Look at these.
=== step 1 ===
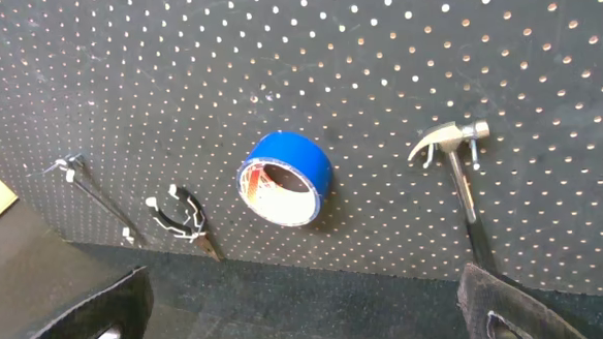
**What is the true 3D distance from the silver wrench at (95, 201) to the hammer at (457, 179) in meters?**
About 0.559 m.

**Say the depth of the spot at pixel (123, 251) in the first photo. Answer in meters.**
About 0.687 m.

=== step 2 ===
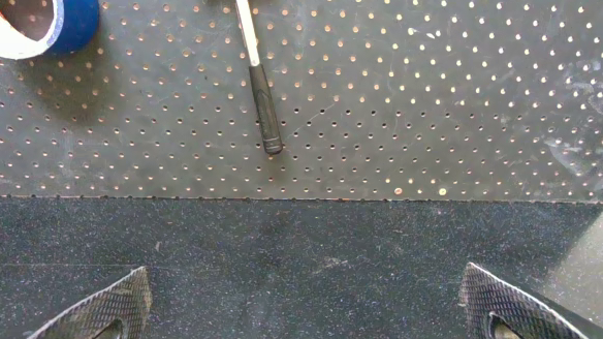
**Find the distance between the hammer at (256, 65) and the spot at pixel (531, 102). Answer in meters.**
About 0.276 m.

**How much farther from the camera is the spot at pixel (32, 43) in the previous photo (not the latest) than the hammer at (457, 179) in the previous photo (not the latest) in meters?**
About 0.081 m.

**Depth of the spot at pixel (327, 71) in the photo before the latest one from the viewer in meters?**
About 0.297 m.

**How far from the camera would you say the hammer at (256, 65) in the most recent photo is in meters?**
About 0.306 m.

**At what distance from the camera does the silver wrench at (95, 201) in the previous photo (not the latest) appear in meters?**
About 0.573 m.

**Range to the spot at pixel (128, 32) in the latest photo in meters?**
About 0.299 m.

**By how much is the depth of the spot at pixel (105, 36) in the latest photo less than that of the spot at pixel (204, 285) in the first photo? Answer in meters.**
0.256 m.

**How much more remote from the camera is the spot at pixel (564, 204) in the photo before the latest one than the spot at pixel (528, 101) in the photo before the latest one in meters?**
About 0.048 m.

